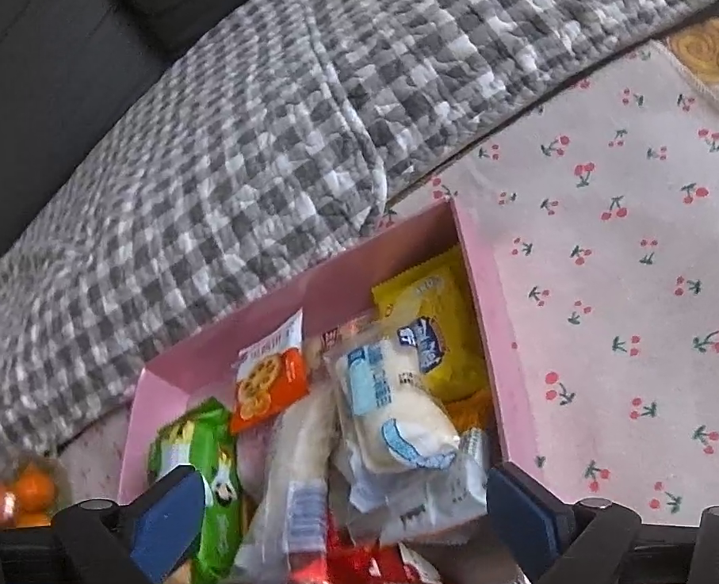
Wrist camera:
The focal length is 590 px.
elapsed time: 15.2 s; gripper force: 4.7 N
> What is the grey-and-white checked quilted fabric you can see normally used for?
covering a bed or sofa
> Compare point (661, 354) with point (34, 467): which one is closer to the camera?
Point (661, 354).
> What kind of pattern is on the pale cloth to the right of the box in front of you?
red cherries with green stems
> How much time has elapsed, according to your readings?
The elapsed time is 15.2 s.
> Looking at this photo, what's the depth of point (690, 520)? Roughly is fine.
About 18 cm.
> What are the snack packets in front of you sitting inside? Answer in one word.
box
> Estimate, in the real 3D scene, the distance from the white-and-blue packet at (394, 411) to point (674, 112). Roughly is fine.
About 23 cm.
